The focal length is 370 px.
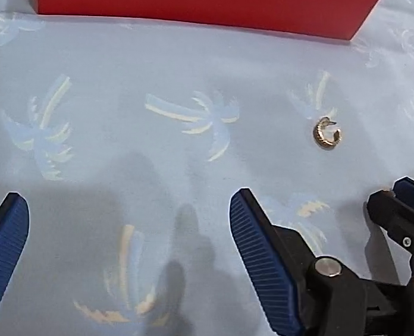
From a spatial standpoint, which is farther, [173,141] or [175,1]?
[175,1]

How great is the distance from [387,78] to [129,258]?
232 mm

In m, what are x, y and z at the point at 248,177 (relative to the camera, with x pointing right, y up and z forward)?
(0.020, -0.005, 0.181)

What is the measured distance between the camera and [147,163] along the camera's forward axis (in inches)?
6.60

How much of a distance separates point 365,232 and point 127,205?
5.06 inches

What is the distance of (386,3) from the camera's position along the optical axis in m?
0.336

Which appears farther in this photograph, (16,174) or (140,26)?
(140,26)

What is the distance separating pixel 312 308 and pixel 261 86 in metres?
0.155

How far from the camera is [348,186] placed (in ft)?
0.650

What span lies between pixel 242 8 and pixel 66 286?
0.188 meters

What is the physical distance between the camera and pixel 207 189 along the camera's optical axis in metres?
0.172

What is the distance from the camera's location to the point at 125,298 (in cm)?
13.9

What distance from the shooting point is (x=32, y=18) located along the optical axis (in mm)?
183

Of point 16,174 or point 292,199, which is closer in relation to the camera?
point 16,174

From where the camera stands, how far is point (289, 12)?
22.9cm

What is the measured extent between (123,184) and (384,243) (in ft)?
0.482

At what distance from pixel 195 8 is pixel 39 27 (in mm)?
96

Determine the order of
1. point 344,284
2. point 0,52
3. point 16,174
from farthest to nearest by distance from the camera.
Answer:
point 0,52, point 16,174, point 344,284

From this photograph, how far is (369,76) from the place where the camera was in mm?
252

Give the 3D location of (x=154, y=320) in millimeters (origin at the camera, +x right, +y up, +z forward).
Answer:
(-18, -62, 139)

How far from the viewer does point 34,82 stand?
0.166 metres

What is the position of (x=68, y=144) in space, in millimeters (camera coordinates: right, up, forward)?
(-63, 10, 159)

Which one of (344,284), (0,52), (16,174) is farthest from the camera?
(0,52)
